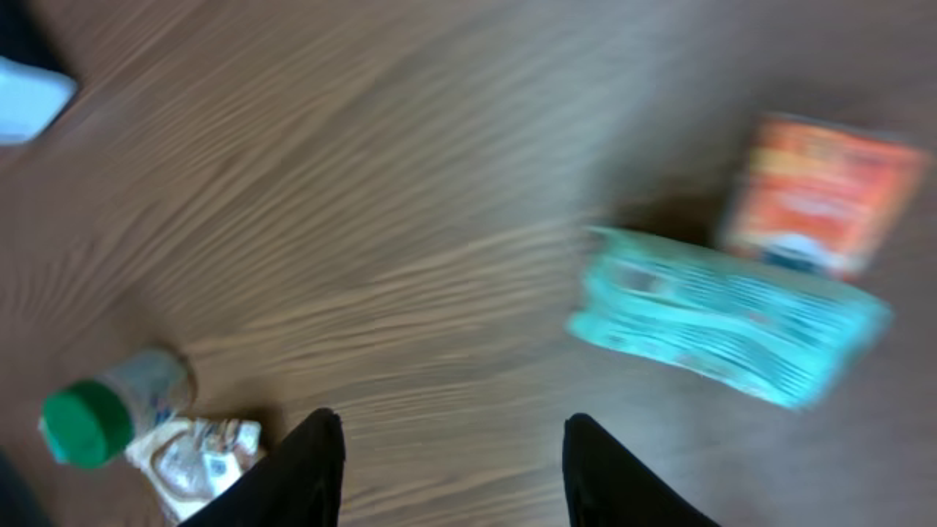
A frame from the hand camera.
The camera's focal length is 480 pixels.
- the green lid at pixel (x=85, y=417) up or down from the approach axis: Down
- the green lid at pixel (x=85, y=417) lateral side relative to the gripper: Left
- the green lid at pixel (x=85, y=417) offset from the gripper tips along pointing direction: 196 mm
